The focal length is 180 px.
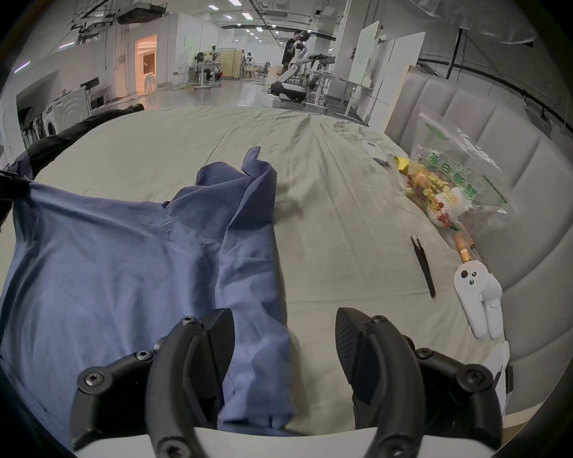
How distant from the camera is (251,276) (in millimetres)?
176

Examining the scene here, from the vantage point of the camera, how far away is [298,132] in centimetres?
48.1

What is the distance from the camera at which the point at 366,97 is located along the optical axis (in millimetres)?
2709

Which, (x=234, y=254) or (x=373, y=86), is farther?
(x=373, y=86)

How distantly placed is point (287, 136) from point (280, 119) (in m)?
0.165

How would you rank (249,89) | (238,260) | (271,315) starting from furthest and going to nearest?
(249,89) > (238,260) > (271,315)

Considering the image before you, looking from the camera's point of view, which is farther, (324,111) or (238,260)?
(324,111)

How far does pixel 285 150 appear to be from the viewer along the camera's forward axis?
38.0cm

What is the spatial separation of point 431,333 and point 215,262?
0.921ft

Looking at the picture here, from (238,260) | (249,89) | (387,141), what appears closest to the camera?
(238,260)

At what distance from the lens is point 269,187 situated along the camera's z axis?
21.5cm

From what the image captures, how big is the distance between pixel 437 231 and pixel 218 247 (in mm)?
402

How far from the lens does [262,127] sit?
18.51 inches

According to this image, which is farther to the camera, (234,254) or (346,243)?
(346,243)

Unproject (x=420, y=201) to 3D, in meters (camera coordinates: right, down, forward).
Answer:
(0.287, -0.060, 0.321)

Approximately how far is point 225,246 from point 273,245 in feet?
0.182

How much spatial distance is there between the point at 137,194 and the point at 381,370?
35.1 cm

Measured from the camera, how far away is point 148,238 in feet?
0.609

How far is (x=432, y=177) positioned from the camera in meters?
0.271

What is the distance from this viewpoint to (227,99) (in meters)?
2.824

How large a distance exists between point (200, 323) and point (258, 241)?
13.1 cm

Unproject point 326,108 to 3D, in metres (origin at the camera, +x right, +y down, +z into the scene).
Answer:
(0.784, -2.355, 3.017)

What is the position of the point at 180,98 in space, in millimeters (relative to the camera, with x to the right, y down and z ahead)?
(-2324, -2878, 2898)
